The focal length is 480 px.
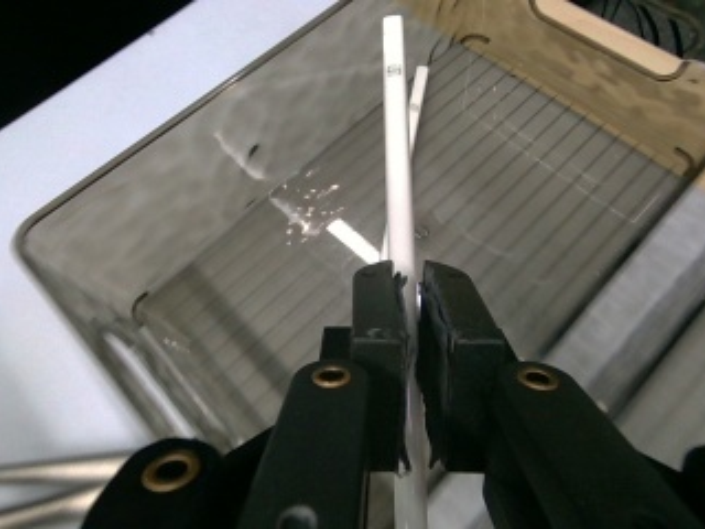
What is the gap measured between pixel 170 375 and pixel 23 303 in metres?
0.10

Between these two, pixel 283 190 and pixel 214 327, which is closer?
pixel 214 327

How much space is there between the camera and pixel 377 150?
0.26m

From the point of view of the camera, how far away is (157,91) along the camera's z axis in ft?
0.98

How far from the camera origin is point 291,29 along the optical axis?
0.31 metres

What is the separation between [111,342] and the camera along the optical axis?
0.17 m

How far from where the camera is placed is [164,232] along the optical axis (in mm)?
220

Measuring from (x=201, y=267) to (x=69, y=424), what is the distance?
0.09 meters

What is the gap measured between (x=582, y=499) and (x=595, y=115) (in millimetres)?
256

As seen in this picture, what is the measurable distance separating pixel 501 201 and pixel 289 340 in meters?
0.12

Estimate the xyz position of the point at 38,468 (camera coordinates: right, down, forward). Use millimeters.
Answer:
(-136, 89, 208)

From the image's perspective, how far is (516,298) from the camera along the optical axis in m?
0.22

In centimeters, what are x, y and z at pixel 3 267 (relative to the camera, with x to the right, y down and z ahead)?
(-18.7, 0.2, 25.7)

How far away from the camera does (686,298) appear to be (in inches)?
8.28

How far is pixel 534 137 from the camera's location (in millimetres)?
253

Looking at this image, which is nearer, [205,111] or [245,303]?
[205,111]

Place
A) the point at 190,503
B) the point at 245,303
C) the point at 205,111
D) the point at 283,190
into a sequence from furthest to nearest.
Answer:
1. the point at 283,190
2. the point at 245,303
3. the point at 205,111
4. the point at 190,503
